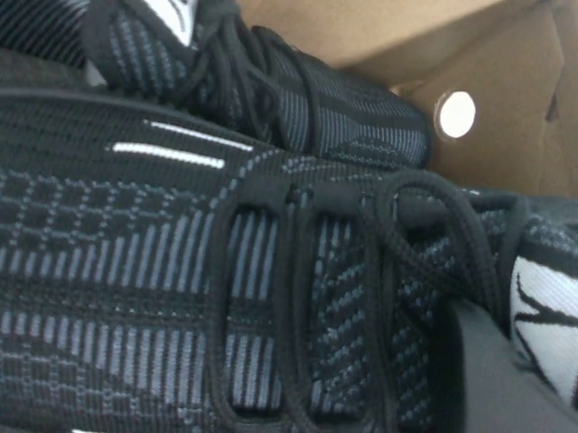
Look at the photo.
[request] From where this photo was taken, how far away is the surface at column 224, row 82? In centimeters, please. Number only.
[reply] 16.4
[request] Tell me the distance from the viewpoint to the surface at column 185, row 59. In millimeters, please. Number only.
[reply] 155
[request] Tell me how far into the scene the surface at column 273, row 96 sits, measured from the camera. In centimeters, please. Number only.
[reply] 18.0
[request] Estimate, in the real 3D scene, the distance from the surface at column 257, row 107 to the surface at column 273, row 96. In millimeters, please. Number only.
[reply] 6
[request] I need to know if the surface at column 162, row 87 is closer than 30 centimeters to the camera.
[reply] Yes.
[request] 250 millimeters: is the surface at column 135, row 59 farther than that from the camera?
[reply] No.
